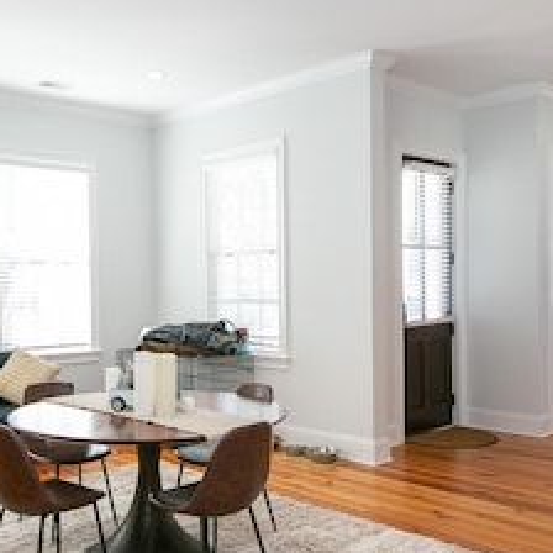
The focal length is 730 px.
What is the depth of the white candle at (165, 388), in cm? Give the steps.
Edges: (167, 353), (166, 416)
Physical size ≈ 30.0 cm
Apparent size = √((167 - 166)² + (416 - 353)²) = 63 px
Depth = focal length × physical size / apparent size = 730 × 30.0 / 63 = 347.6 cm
